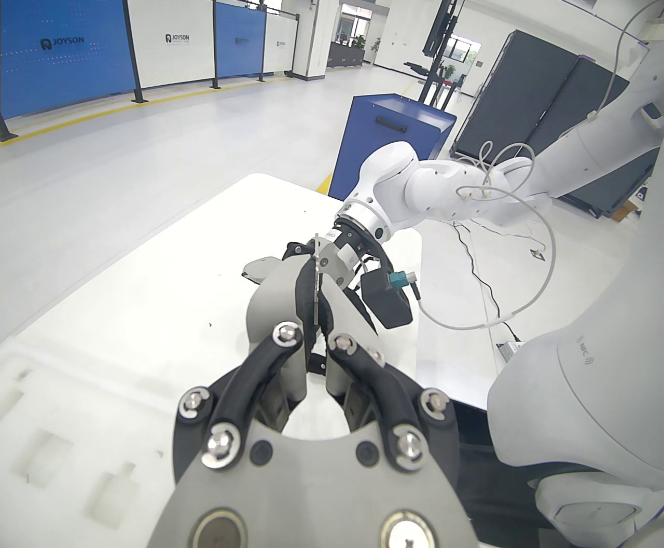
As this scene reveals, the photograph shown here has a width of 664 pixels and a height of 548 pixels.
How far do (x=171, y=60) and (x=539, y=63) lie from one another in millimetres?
4329

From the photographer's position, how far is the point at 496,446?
38.1cm

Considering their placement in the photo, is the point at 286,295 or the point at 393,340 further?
the point at 393,340

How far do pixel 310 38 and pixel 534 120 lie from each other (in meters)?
4.15

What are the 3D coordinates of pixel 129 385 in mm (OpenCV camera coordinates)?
(-256, 146, 326)

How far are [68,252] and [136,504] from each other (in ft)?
4.89

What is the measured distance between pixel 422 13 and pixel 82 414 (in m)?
7.88

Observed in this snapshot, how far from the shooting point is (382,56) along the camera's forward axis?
5.66 metres

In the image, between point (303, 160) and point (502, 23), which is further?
point (502, 23)

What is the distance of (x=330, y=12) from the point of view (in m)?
4.42

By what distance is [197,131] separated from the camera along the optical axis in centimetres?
246.6

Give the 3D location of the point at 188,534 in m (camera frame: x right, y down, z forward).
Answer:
(-0.025, 0.050, 0.044)

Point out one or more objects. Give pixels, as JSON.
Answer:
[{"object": "key", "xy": [318, 274]}]

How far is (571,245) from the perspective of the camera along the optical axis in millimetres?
2549

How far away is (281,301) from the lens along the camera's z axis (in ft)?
0.35

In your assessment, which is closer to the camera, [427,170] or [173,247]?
[427,170]

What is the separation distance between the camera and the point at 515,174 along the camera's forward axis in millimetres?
315

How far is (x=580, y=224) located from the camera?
305.2 cm
